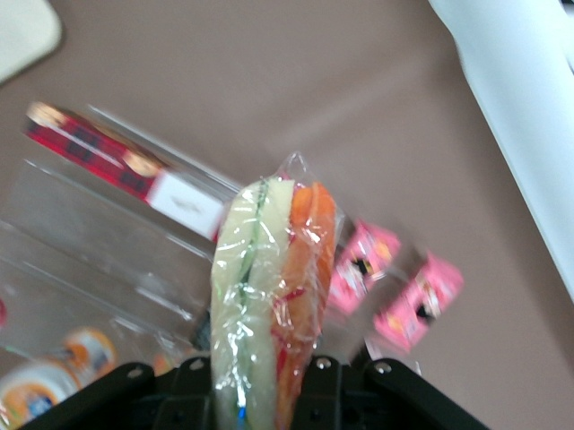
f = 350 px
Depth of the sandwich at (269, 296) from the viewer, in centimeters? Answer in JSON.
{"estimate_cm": 11.9}
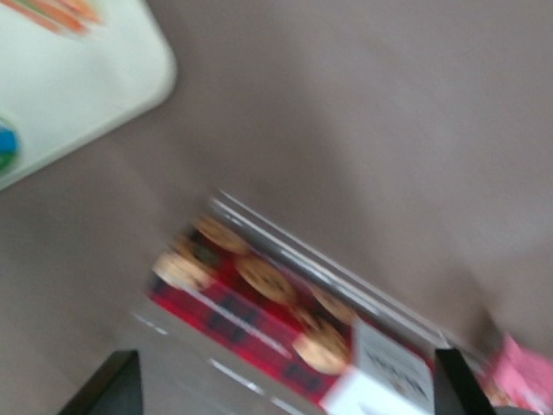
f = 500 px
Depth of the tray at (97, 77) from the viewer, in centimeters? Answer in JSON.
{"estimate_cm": 42.3}
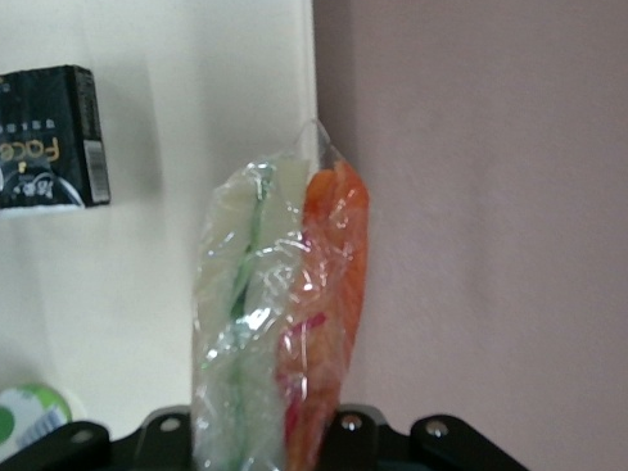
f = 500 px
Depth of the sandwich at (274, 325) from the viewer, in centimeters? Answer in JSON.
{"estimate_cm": 11.8}
